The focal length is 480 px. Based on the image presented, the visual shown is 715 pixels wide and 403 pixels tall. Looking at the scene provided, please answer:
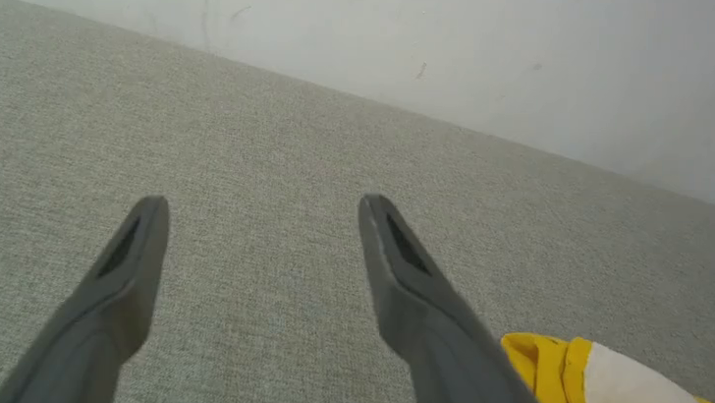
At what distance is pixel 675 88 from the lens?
2.046 feet

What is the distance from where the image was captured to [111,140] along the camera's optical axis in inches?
10.62

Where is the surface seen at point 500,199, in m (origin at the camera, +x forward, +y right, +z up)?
(0.374, 0.101, 0.003)

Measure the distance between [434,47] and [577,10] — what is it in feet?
0.506

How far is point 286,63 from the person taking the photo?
0.570 meters

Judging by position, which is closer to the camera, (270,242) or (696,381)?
(270,242)

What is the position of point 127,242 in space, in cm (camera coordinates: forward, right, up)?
(8.6, -4.2, -0.8)

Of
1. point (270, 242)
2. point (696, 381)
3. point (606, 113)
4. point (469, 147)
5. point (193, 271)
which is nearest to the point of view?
point (193, 271)

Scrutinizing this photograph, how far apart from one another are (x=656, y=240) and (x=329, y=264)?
0.288 metres

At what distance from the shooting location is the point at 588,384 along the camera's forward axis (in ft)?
0.806

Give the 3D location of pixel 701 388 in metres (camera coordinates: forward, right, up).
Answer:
(0.301, 0.184, -0.100)

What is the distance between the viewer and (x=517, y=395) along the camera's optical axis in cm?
6.8

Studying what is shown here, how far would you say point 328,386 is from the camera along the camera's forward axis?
21.4 cm

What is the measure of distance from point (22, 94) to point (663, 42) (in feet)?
2.116

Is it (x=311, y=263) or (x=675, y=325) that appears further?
(x=675, y=325)

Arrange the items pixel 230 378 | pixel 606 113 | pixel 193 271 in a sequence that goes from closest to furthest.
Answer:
pixel 230 378, pixel 193 271, pixel 606 113

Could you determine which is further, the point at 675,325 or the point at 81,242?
the point at 675,325

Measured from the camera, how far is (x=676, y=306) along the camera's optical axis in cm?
35.3

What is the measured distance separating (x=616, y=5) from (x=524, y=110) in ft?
0.493

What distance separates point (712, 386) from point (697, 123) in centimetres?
46.6

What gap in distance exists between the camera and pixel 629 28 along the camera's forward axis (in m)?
0.567

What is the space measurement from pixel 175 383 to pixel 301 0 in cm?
44.1

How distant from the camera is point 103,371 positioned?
7.0 centimetres
